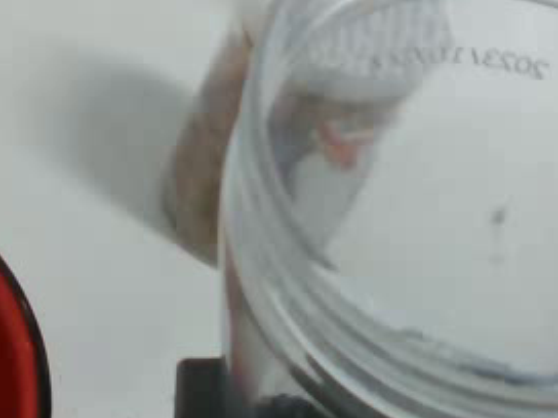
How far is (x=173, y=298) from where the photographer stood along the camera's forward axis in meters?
0.443

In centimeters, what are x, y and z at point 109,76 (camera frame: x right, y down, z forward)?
(-6.6, -5.2, 48.7)

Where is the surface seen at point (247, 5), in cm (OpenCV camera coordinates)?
(-1.0, -6.2, 38.0)

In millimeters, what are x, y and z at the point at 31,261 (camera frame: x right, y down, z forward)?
(-87, 18, 432)

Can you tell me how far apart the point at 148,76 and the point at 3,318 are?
16.8cm

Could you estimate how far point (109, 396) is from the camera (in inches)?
16.32

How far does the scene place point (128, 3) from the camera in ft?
1.676

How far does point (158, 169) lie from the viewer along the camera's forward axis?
47.1 cm

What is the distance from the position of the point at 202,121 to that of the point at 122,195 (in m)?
0.056

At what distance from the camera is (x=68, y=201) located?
450 millimetres

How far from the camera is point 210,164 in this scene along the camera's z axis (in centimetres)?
42.5

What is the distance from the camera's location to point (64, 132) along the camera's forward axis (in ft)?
1.529

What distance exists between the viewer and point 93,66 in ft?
1.600

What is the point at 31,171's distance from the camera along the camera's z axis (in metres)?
0.452
